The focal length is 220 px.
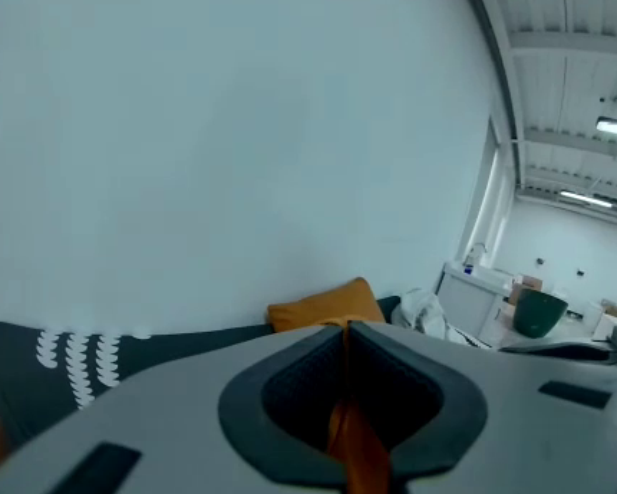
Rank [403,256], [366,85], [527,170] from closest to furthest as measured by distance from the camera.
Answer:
[366,85]
[403,256]
[527,170]

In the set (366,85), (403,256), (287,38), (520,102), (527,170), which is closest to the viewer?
(287,38)

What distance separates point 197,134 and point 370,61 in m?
0.575

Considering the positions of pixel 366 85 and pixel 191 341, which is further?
pixel 366 85

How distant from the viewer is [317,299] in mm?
619

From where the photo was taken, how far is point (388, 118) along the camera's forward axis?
0.649 m

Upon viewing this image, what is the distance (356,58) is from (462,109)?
98.2 cm

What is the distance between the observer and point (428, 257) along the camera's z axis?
1206 mm

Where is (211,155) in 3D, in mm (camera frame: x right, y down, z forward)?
(-205, -181, 416)

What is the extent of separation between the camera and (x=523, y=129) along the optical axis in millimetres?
1777

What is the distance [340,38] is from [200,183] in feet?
1.803

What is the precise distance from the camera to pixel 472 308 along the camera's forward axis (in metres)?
1.285

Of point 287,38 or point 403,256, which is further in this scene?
point 403,256

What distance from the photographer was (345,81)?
50.8 centimetres

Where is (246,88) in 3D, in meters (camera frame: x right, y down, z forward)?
(-0.147, -0.334, 0.395)

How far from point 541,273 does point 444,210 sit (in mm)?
5471

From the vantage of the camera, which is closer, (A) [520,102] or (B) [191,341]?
(B) [191,341]

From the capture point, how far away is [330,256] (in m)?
0.706

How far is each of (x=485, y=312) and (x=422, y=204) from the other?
98.7 cm

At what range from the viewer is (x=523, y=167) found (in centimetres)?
276.8

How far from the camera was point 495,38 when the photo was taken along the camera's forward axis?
890 millimetres

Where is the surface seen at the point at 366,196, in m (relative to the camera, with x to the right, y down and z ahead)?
(0.198, -0.174, 0.713)

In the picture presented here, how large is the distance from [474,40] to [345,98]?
1506mm
